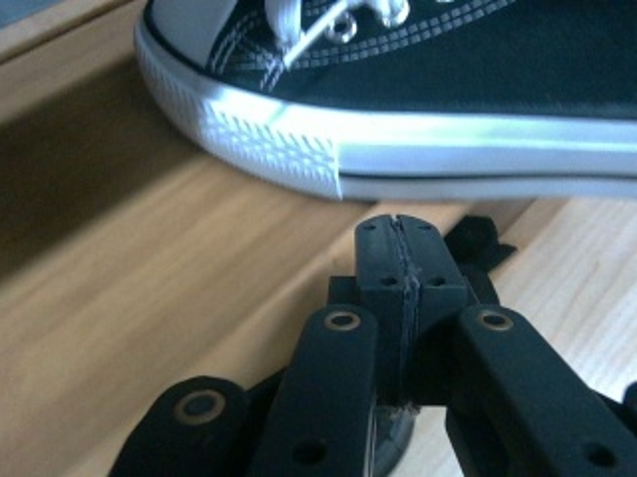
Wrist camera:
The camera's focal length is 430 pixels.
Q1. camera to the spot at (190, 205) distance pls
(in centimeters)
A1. About 15.7 centimeters

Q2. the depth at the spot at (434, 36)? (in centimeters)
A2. About 13.1 centimeters

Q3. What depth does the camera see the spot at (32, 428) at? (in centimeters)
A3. About 12.0 centimeters

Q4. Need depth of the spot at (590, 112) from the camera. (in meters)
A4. About 0.110 meters

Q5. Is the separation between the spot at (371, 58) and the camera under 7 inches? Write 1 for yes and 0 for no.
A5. 1

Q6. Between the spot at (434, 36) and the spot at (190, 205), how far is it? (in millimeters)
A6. About 100 millimeters

